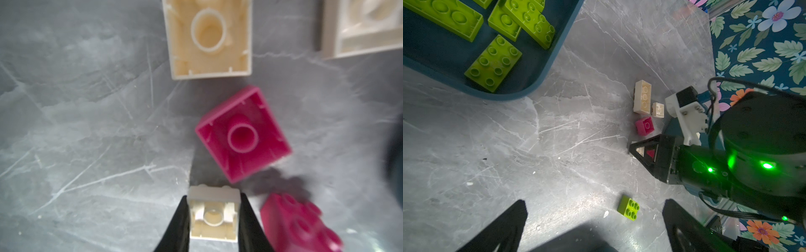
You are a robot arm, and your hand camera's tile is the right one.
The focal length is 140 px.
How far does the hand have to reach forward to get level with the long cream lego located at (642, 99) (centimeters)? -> 23.4 cm
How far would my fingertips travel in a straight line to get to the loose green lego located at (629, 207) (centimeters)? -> 20.7 cm
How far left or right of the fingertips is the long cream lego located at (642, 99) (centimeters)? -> Right 10.1 cm
